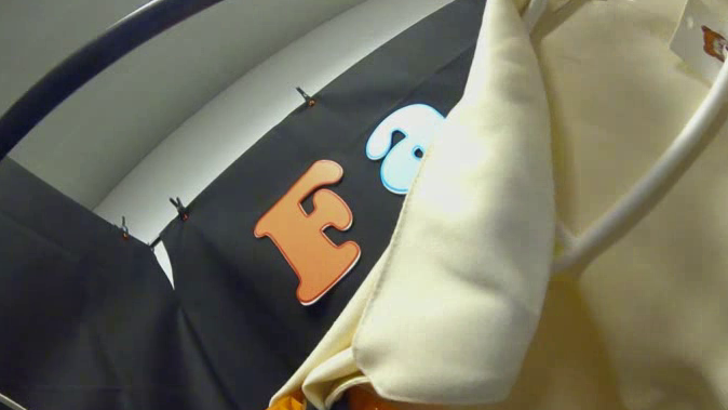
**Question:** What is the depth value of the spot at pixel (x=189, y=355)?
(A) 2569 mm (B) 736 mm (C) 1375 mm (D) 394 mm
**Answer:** (B)

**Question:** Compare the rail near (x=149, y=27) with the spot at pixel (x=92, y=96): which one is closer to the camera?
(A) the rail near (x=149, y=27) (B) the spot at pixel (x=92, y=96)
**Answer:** (A)

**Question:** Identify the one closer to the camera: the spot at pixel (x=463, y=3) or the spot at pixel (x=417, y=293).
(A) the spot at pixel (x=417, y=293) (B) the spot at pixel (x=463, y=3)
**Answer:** (A)

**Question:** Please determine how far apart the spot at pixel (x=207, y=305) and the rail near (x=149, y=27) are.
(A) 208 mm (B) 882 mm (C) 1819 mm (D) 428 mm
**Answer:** (B)

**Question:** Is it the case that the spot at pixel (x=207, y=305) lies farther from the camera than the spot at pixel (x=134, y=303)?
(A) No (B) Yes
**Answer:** (B)

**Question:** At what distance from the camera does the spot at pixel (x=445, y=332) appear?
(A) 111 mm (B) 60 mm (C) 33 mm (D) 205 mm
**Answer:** (A)

